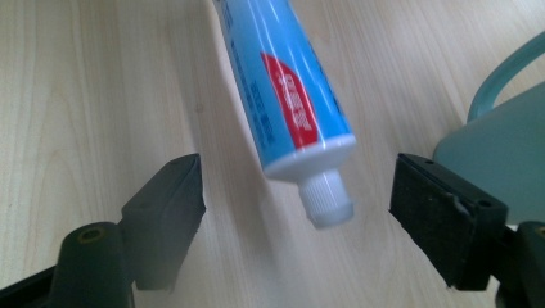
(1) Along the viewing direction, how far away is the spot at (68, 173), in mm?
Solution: 150 millimetres
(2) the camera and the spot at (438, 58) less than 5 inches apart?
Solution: no
